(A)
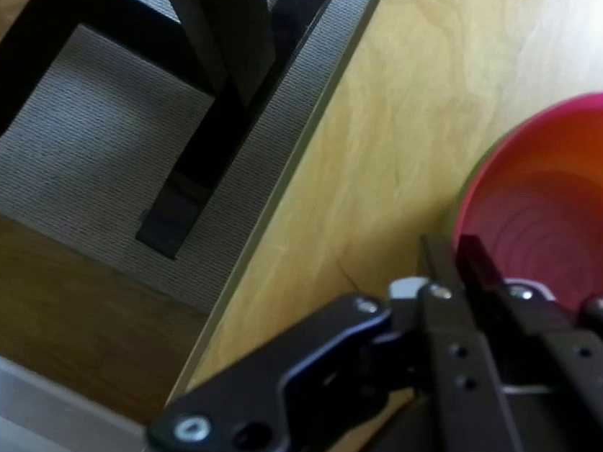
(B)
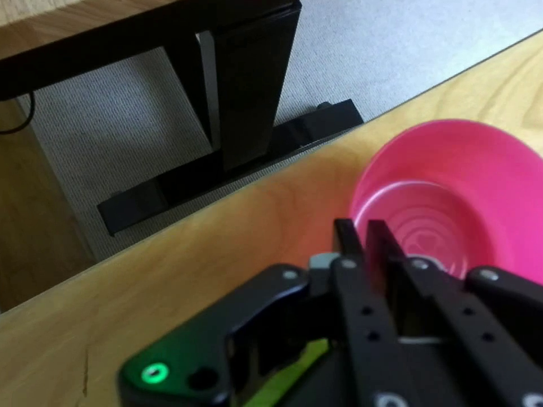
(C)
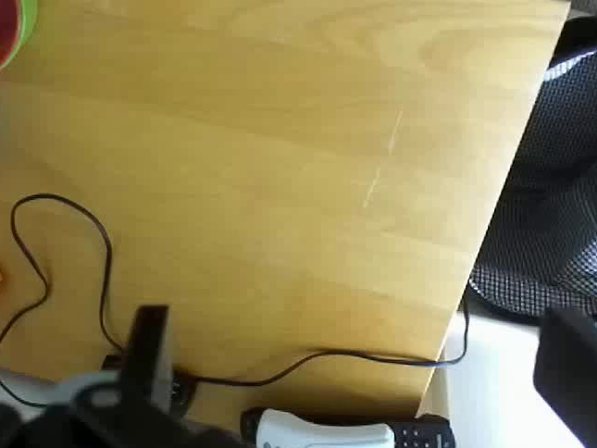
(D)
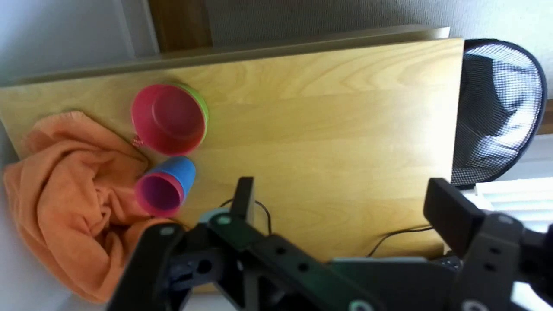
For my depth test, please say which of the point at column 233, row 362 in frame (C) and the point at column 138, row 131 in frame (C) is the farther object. The point at column 233, row 362 in frame (C)
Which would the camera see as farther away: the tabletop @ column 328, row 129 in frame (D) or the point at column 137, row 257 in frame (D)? The tabletop @ column 328, row 129 in frame (D)
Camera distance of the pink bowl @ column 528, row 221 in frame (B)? Around 20.0 cm
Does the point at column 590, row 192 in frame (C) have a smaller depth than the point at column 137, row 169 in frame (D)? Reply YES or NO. NO
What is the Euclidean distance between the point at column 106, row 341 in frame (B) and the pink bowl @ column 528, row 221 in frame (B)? Around 21.6 cm
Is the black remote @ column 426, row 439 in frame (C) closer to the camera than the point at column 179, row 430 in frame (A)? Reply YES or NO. NO
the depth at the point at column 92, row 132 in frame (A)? Around 101.2 cm
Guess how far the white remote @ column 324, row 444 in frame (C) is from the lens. Around 63.7 cm
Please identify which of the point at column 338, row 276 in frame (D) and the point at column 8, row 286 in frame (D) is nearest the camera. The point at column 338, row 276 in frame (D)
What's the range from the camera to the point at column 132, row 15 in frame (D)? Around 113.5 cm
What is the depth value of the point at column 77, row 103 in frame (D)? Around 56.4 cm
